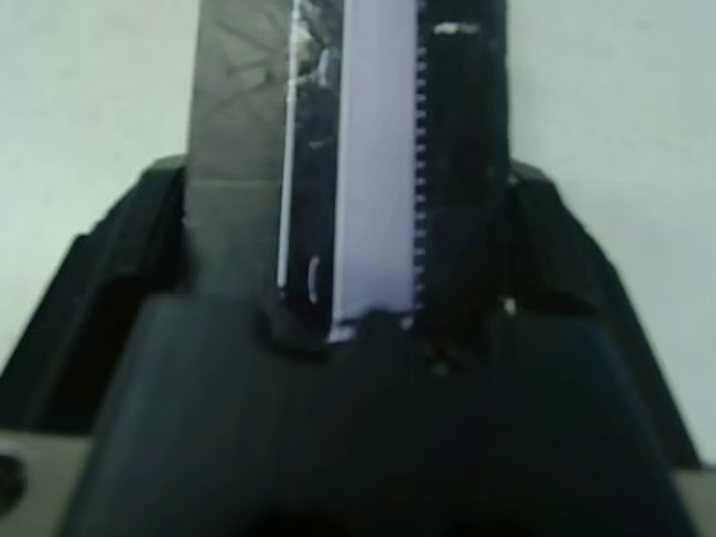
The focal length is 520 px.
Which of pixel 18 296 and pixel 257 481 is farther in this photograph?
pixel 18 296

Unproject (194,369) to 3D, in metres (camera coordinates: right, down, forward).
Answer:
(-0.016, 0.010, 0.053)

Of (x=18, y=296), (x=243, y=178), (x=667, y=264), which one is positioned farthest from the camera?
(x=667, y=264)

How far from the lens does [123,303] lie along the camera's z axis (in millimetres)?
74

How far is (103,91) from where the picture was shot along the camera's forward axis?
0.128m

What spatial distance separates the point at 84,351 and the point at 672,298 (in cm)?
16.0

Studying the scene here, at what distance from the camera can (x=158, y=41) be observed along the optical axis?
13.8 centimetres

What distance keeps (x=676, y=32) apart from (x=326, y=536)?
236 millimetres

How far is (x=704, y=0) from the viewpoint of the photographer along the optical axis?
0.213 m

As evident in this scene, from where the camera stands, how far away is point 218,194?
0.278ft

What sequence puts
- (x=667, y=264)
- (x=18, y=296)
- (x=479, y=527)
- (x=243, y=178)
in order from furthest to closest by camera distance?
(x=667, y=264), (x=18, y=296), (x=243, y=178), (x=479, y=527)

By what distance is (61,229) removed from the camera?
0.377ft

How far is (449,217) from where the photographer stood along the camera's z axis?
8.6 centimetres

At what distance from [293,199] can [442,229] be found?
0.082 feet

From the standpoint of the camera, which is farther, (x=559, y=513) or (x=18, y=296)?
(x=18, y=296)

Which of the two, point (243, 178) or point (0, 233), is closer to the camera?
point (243, 178)

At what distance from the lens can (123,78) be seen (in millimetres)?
131

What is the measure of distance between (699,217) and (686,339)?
1.76 inches

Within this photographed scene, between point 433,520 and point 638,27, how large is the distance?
21.9 cm

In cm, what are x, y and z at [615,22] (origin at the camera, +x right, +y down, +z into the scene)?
(10.1, -9.6, 19.7)

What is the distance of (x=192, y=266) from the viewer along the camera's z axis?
0.275 feet

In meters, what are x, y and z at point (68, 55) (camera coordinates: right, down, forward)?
(-0.075, -0.055, 0.128)
